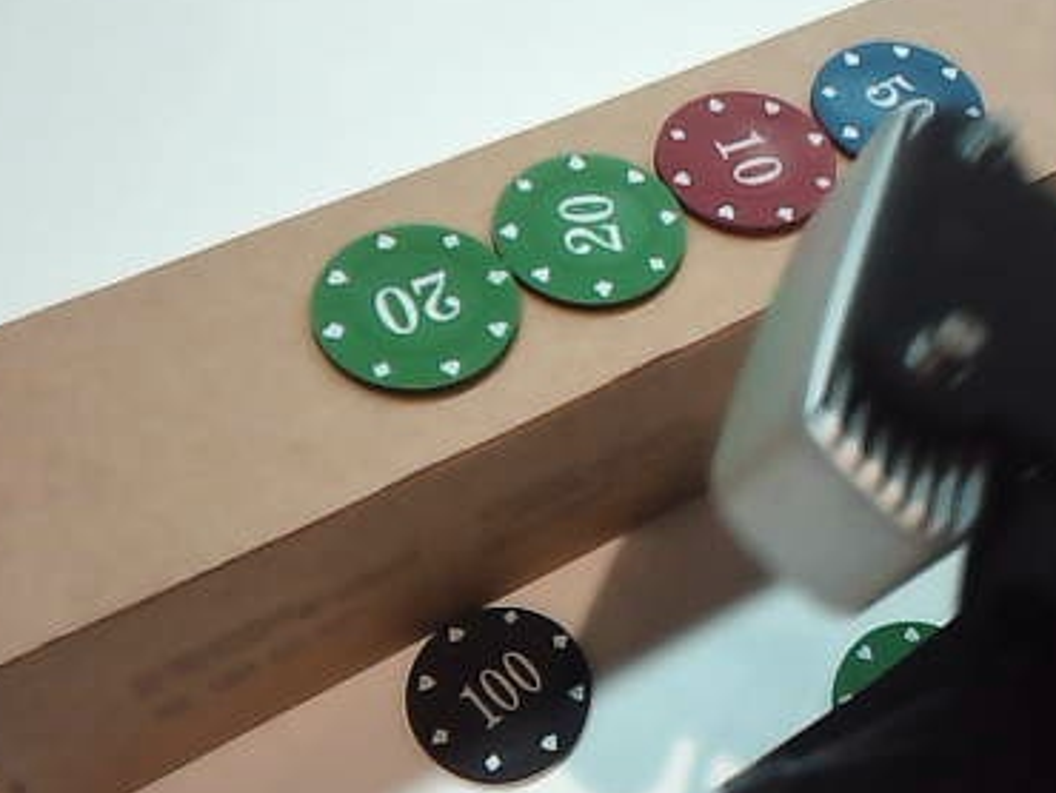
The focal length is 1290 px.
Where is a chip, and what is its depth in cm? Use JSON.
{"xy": [500, 680], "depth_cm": 27.6}
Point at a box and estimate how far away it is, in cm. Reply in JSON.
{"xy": [112, 543], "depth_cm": 21.3}
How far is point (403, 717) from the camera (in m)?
0.271
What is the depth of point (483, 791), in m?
0.265
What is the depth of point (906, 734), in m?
0.206
